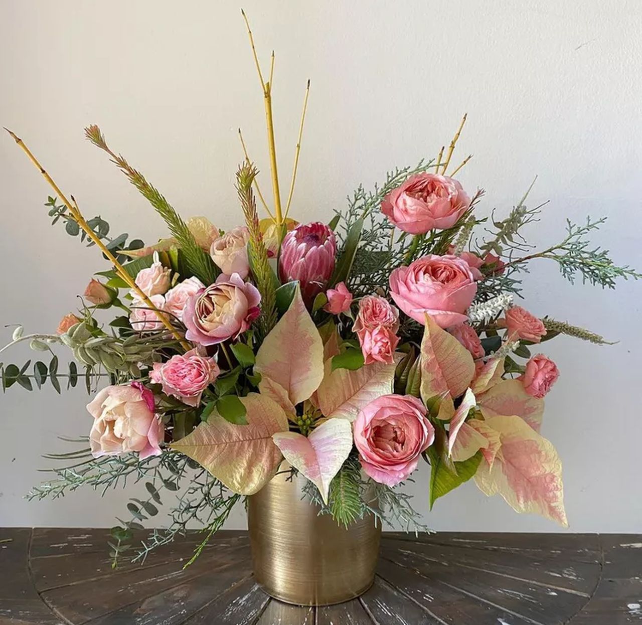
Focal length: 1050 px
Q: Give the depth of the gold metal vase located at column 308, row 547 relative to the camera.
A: The gold metal vase located at column 308, row 547 is at a depth of 116.3cm.
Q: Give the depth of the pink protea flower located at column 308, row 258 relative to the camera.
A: The pink protea flower located at column 308, row 258 is at a depth of 107.5cm.
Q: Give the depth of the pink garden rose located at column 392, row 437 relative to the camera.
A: The pink garden rose located at column 392, row 437 is at a depth of 103.1cm.
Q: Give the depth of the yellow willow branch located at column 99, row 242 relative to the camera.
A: The yellow willow branch located at column 99, row 242 is at a depth of 104.6cm.
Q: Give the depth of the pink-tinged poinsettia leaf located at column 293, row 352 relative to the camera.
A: The pink-tinged poinsettia leaf located at column 293, row 352 is at a depth of 107.6cm.
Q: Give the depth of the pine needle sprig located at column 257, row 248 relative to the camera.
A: The pine needle sprig located at column 257, row 248 is at a depth of 104.8cm.
